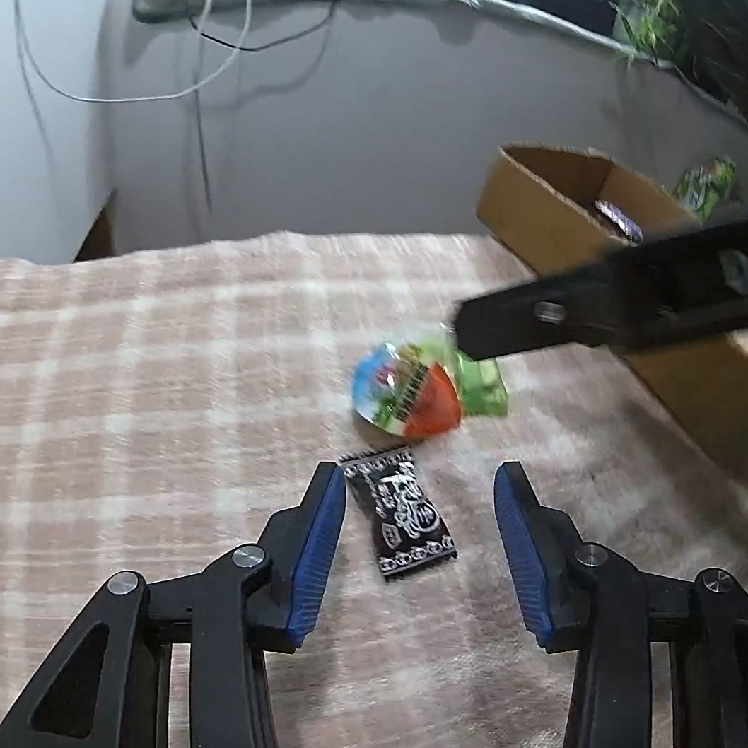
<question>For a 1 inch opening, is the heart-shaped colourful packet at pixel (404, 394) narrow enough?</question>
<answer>No.</answer>
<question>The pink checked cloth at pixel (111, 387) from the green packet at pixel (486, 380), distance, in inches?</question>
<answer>It's about 6.7 inches.</answer>
